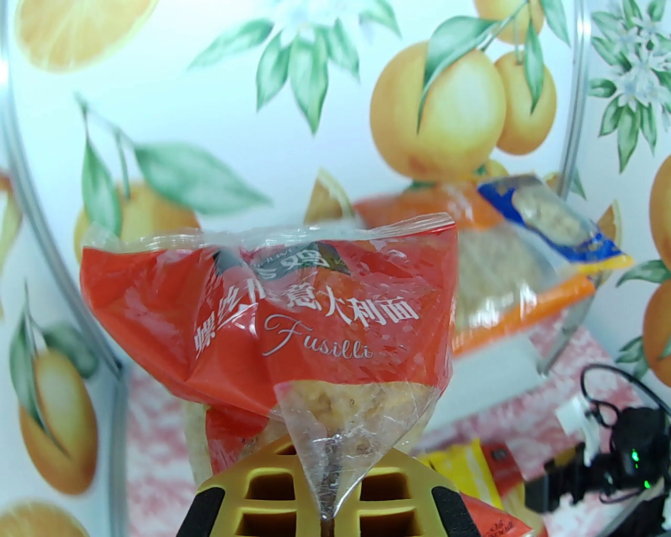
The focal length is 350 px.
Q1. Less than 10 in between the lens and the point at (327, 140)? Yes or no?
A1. No.

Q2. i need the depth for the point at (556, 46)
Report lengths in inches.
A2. Approximately 20.7 in.

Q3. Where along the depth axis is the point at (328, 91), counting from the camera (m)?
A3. Approximately 0.526 m.

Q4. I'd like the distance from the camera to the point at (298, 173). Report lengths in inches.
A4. Approximately 23.7 in.

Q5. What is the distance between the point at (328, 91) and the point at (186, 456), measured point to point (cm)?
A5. Approximately 68.4 cm.

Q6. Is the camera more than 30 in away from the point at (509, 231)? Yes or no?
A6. No.

